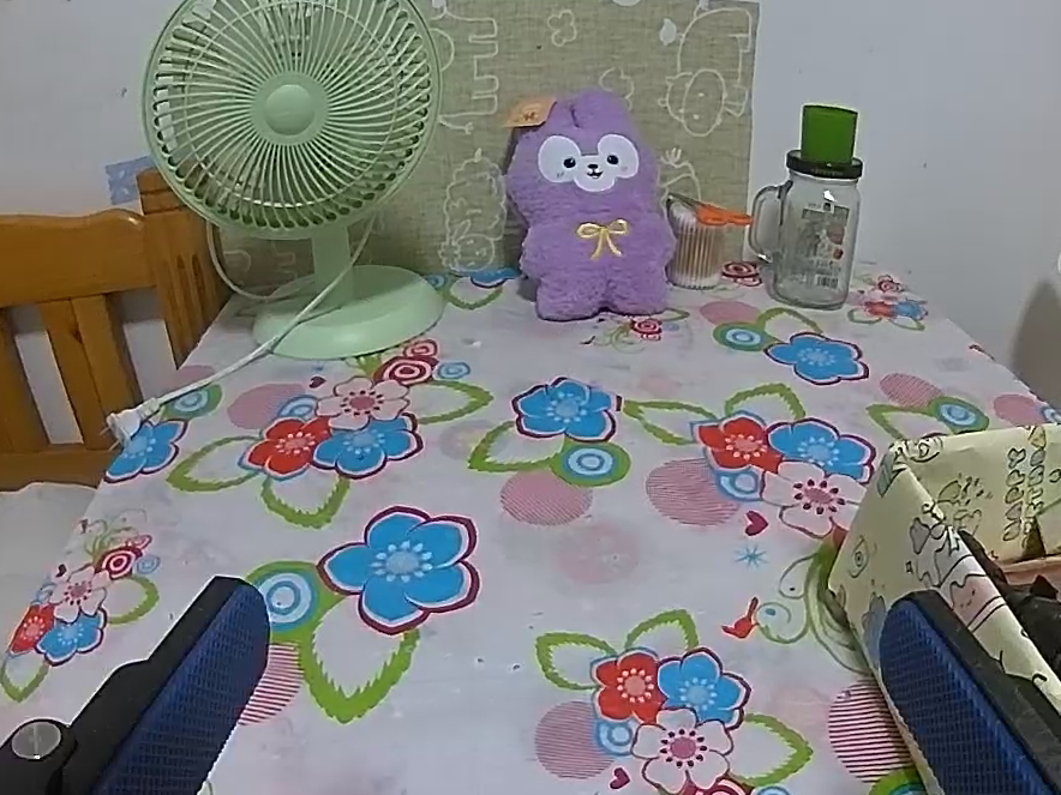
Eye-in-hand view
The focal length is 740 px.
[request] how far and which way, in camera directions (left/right, up/down, forward/back), is the purple plush toy at (598, 247) from the green fan at (292, 90)?
[reply] right: 20.9 cm / down: 8.0 cm / forward: 18.6 cm
[request] So the gripper opens to 6.3 cm. Is the purple plush toy too wide for it? Write 1 for yes and 0 for no.
[reply] 1
